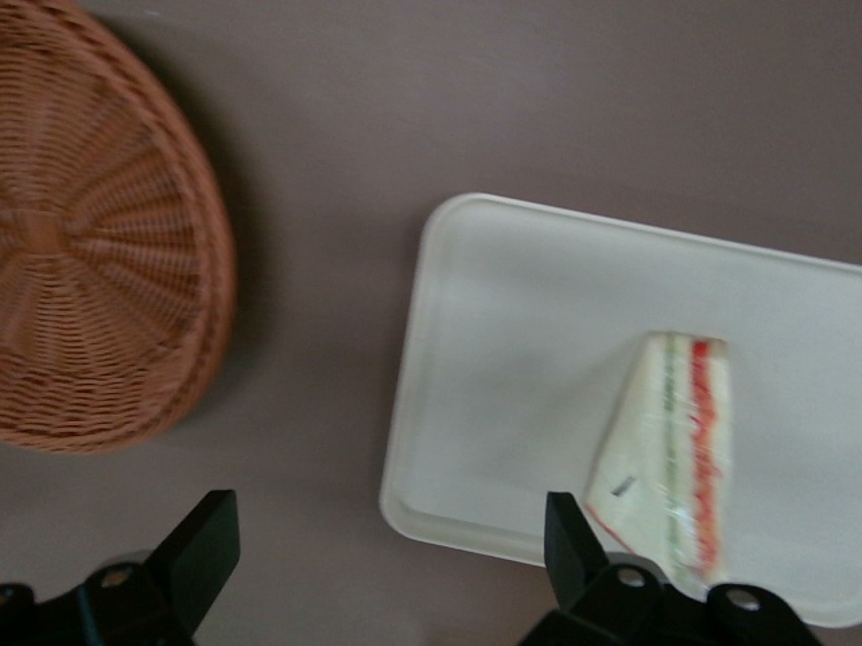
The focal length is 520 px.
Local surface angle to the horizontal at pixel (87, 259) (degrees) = 2
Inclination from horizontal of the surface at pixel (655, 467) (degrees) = 36
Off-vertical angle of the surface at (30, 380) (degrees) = 50
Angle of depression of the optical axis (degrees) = 70
